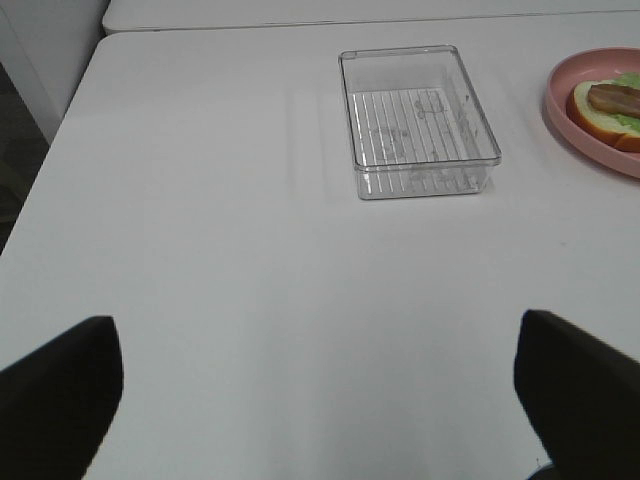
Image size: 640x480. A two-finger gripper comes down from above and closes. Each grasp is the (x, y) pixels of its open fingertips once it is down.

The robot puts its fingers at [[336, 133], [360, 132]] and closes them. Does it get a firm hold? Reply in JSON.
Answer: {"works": true}

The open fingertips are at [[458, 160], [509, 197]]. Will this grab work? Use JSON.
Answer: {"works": true}

